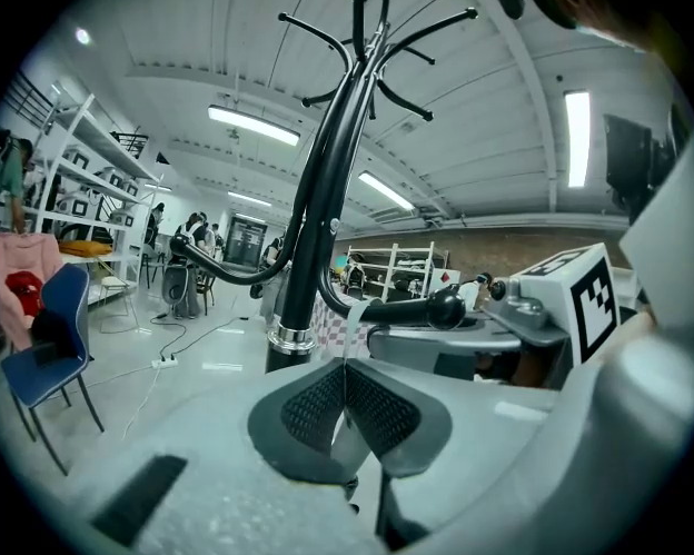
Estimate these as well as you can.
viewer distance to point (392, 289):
391 cm
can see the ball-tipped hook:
true
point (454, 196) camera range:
268 cm
